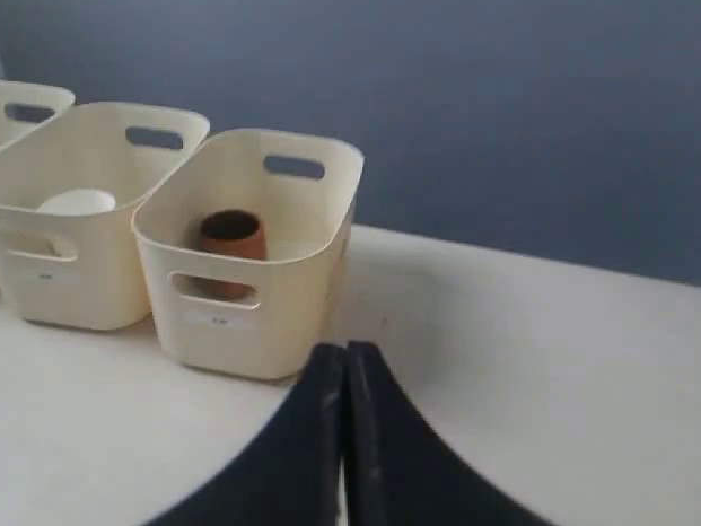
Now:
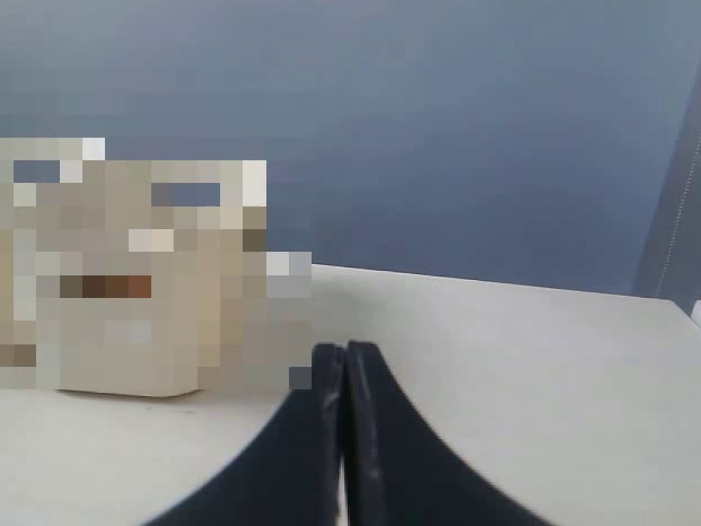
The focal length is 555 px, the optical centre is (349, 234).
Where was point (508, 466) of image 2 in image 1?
[564, 474]
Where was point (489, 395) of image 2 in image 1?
[554, 397]
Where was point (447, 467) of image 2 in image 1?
on the gripper
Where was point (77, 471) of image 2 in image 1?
[199, 444]
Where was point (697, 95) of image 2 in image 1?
out of view
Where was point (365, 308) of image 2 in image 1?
[442, 290]
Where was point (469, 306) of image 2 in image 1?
[544, 293]
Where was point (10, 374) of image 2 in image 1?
[139, 344]
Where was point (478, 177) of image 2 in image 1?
[569, 136]
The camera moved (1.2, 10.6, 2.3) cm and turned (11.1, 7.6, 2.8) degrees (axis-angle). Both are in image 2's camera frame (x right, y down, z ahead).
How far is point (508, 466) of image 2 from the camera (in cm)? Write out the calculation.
In image 1: (564, 474)
Lens distortion: small
Corrected for the turn = (564, 474) rotated by (-11.1, -7.6, -2.8) degrees = (516, 590)
Parallax in y = 590 − 466 = 124 px
Pixels from centre = 590 − 234 = 356 px
Depth = (focal length × move down − pixels from centre × move ahead) / parallax = (555 × 10.6 − 356 × 2.3) / 124 = (5883 − 818.8) / 124 = 5064.2 / 124 = 40.8 cm
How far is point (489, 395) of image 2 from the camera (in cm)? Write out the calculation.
In image 1: (554, 397)
Lens distortion: small
Corrected for the turn = (554, 397) rotated by (-11.1, -7.6, -2.8) degrees = (496, 504)
Parallax in y = 504 − 395 = 109 px
Pixels from centre = 504 − 234 = 270 px
Depth = (focal length × move down − pixels from centre × move ahead) / parallax = (555 × 10.6 − 270 × 2.3) / 109 = (5883 − 621) / 109 = 5262 / 109 = 48.3 cm
